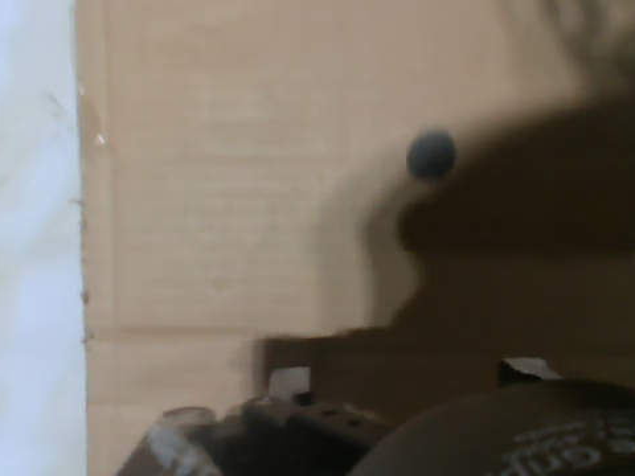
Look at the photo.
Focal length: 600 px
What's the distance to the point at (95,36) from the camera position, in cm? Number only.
26.5
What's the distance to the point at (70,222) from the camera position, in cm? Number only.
27.3
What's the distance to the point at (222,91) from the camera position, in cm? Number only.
26.8
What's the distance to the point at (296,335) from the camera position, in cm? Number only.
27.4
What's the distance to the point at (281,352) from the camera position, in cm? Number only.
27.4
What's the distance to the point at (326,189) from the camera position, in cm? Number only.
27.1
